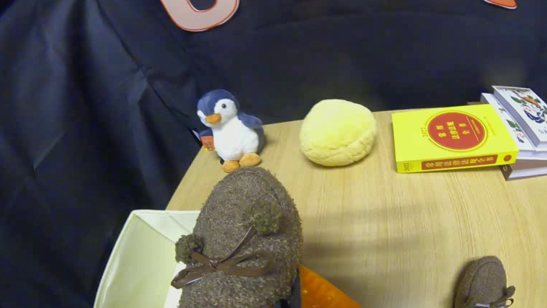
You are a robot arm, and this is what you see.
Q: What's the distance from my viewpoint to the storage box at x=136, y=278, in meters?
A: 0.313 m
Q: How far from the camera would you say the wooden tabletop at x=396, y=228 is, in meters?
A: 0.372 m
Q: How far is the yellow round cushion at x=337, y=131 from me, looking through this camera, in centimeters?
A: 44.6 cm
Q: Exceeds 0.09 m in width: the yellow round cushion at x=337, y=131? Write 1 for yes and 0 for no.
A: 1
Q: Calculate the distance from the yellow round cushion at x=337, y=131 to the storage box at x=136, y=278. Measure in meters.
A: 0.493 m
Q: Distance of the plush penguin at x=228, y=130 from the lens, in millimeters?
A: 557 mm
